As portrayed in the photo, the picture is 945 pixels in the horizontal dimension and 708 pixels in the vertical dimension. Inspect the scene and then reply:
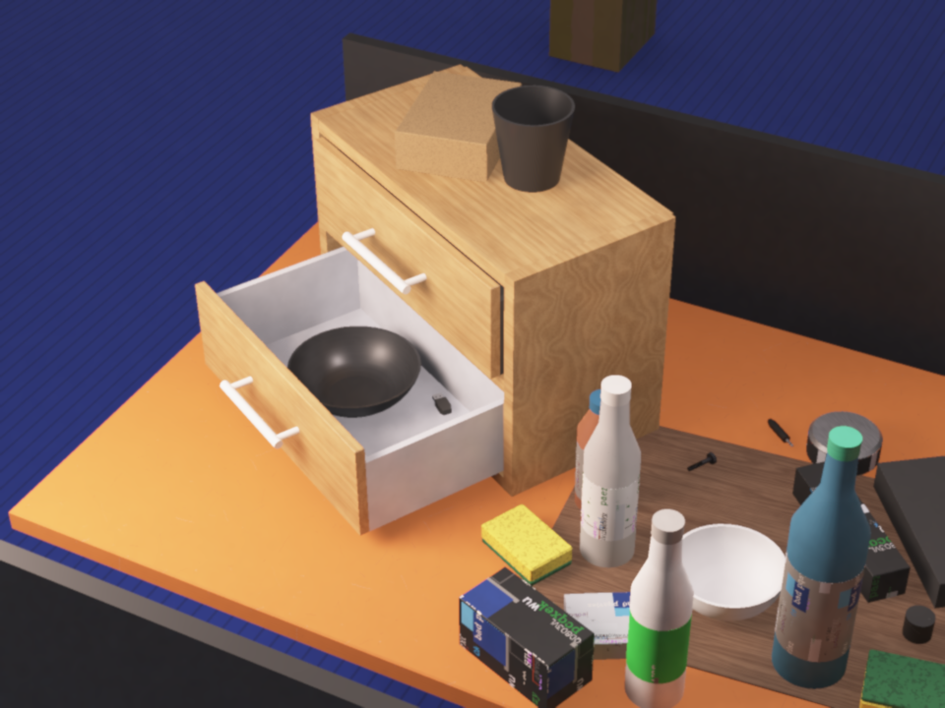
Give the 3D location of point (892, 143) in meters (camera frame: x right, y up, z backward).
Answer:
(1.073, 0.539, -4.417)

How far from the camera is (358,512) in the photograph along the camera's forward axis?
187.2 cm

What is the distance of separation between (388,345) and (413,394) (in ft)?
0.238

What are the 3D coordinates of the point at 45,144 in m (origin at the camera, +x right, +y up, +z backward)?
(-1.096, 0.540, -4.442)

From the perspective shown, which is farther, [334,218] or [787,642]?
[334,218]

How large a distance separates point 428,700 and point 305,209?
1.582 meters

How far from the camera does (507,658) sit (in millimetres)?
1728

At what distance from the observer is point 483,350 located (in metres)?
1.872

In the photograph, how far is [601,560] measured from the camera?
73.72 inches

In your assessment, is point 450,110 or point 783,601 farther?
point 450,110

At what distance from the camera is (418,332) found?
2103 mm

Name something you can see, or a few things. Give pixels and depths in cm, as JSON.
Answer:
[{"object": "sponge", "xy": [527, 545], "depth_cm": 186.9}, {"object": "plug", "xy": [442, 404], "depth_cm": 205.4}]

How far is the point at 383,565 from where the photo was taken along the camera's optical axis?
6.185 feet

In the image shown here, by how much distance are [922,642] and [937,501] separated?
187mm

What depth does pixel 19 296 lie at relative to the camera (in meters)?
3.910

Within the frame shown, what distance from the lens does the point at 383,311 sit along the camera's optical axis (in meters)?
2.169

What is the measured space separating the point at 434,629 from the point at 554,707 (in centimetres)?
16.3

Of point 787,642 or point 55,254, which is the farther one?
point 55,254
